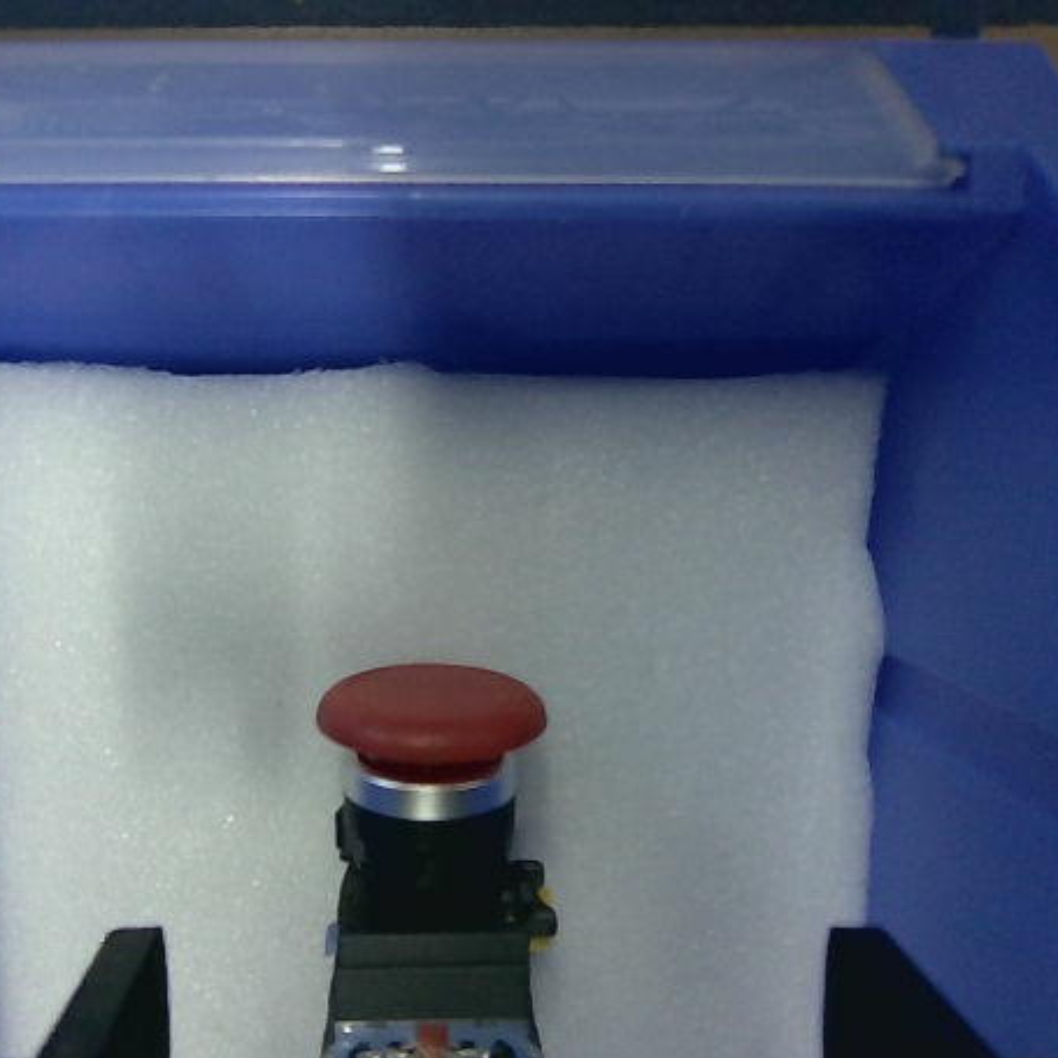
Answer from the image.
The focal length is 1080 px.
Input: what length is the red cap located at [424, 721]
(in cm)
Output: About 4 cm
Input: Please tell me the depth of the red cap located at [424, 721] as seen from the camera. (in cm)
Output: About 17 cm
